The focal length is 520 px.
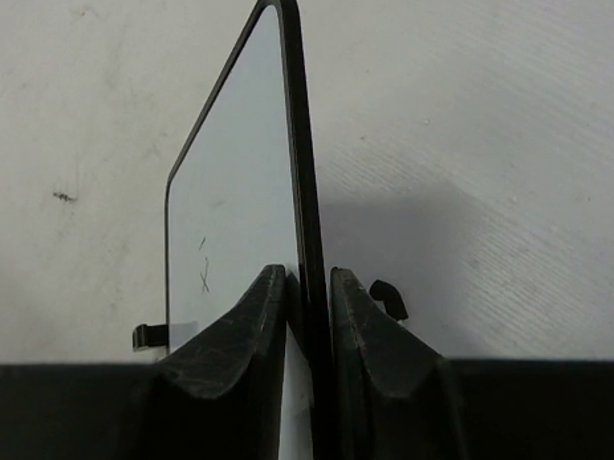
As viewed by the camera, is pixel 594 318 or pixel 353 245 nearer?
pixel 594 318

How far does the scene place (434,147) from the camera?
0.945 ft

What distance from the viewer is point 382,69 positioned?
311 mm

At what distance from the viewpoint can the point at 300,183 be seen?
5.27 inches

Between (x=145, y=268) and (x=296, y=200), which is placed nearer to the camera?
(x=296, y=200)

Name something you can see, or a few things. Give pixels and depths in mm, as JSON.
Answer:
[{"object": "board", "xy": [236, 194], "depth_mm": 192}, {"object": "handwriting", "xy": [203, 267], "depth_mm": 241}]

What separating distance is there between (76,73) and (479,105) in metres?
0.330

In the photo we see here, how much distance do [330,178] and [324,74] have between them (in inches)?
2.73

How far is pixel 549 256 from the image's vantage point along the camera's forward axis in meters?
0.253

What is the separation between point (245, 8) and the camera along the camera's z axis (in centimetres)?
36.6

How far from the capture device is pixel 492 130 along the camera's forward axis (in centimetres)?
27.6

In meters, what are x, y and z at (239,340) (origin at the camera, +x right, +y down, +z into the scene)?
(-0.012, 0.019, 0.091)

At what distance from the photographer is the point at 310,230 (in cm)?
13.2

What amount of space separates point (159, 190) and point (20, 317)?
15.4 cm

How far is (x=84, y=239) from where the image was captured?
38.9 cm

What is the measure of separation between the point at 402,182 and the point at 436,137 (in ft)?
0.103

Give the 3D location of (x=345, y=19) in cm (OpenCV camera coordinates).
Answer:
(2.5, -13.6, 32.9)

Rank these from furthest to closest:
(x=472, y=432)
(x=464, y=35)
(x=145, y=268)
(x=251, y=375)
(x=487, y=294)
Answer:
(x=145, y=268) → (x=464, y=35) → (x=487, y=294) → (x=251, y=375) → (x=472, y=432)
